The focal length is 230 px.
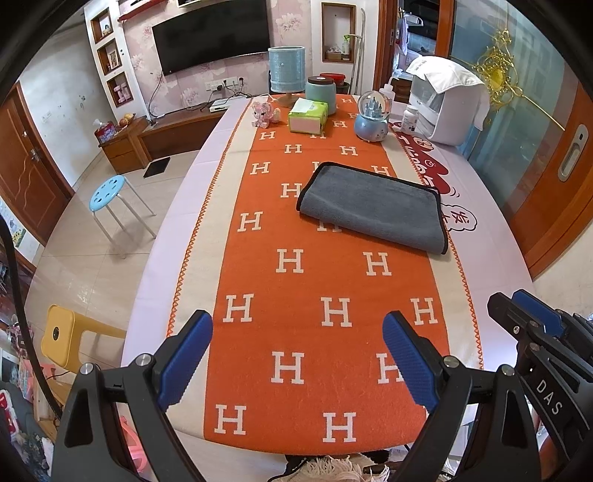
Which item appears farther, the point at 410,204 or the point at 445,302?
the point at 410,204

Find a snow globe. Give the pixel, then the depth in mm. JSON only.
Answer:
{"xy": [373, 117], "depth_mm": 540}

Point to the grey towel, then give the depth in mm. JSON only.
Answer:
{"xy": [370, 207], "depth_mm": 428}

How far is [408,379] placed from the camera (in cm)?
7.8

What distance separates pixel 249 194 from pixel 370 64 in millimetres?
1800

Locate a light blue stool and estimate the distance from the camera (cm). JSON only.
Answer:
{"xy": [109, 192], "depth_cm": 102.1}

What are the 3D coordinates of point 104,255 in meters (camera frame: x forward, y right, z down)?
(1.347, -1.518, 0.036)

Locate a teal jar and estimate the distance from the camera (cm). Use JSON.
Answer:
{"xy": [321, 92], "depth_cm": 61.6}

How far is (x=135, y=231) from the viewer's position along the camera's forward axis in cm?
146.1

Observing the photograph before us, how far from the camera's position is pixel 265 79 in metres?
1.737

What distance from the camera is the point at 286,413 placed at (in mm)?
250

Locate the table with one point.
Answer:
[493,260]

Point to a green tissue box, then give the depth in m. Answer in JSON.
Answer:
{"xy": [308, 117], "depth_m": 0.576}

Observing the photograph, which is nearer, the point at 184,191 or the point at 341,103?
the point at 184,191

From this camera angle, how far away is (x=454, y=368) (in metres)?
0.063

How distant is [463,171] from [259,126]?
672 mm

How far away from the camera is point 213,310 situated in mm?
338

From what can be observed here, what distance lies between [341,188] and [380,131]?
27.2cm

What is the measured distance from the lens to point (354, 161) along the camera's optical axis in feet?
1.756

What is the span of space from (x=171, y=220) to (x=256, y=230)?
20.9cm

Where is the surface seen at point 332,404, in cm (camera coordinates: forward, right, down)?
(25.5, 5.0, 20.7)

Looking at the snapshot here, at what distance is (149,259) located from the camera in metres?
0.399

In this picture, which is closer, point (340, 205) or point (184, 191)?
point (340, 205)
